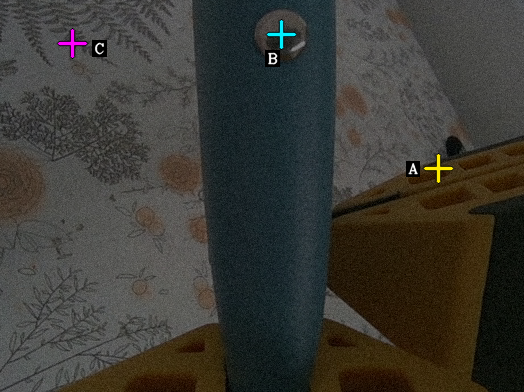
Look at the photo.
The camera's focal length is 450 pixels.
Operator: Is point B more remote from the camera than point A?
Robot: no
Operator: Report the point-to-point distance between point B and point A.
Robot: 77 mm
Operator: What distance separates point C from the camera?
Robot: 279 mm
